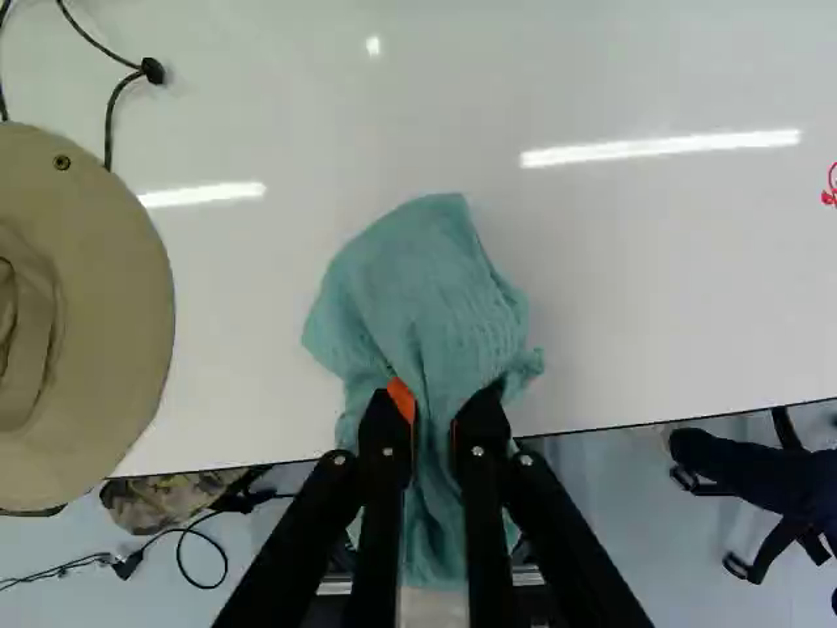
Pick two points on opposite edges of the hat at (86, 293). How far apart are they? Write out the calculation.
True size ~ 28.2 cm
Opposite edges: (86, 152), (86, 489)
Apparent size = 489 - 152 = 337 px
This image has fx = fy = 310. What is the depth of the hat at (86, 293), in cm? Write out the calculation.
Depth = focal length * true size / apparent size = 310 * 28.2 / 337 = 25.9 cm
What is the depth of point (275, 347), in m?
0.253
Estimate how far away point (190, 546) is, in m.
1.132
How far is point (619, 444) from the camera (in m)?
1.015
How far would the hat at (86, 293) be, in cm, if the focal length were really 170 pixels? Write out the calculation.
Depth = focal length * true size / apparent size = 170 * 28.2 / 337 = 14.2 cm
